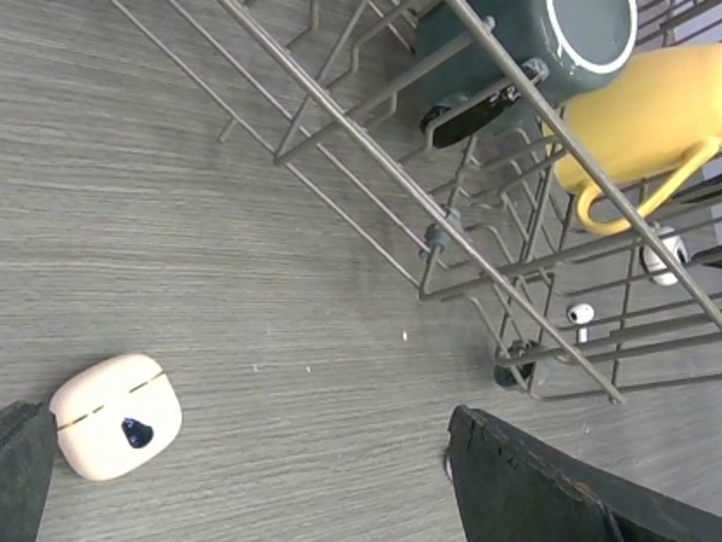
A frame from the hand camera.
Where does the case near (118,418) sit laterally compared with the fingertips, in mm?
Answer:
55 millimetres left
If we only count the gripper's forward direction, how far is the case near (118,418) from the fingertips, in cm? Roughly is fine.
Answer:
7 centimetres
